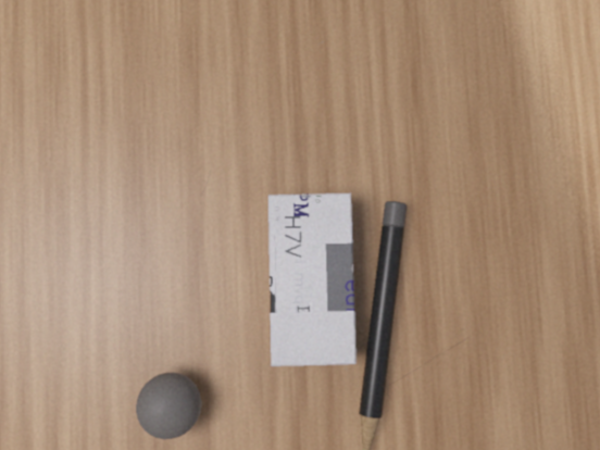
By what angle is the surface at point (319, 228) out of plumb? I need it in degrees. 90°
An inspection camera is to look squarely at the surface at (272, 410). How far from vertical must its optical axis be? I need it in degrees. 0°
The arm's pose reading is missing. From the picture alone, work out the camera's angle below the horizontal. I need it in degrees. 86°
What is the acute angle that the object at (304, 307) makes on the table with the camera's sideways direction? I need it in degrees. 89°
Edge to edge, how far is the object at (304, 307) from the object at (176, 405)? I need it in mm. 40 millimetres
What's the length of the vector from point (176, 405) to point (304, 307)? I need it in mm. 78 millimetres
